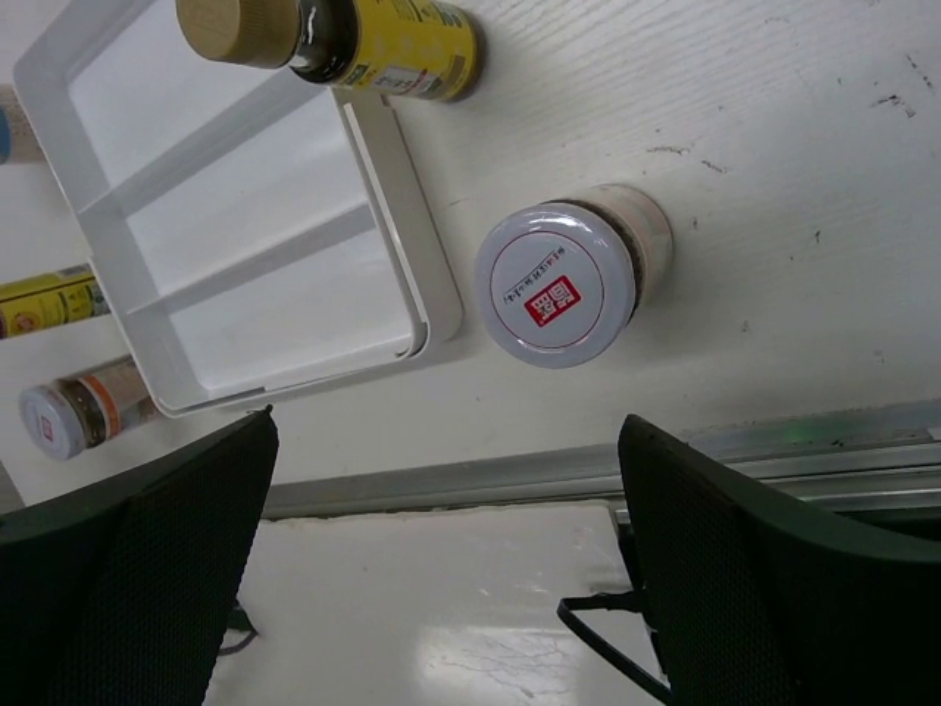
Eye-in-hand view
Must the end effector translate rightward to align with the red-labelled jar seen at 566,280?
yes
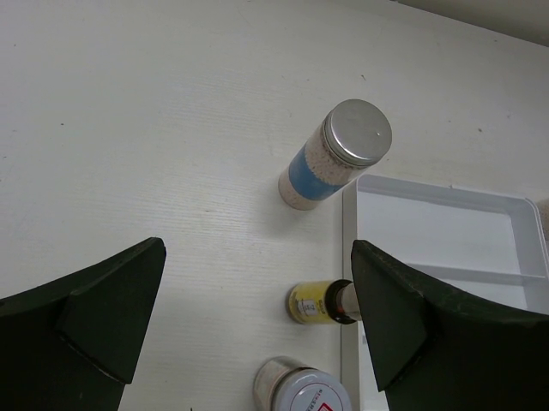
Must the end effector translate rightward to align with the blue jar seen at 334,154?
yes
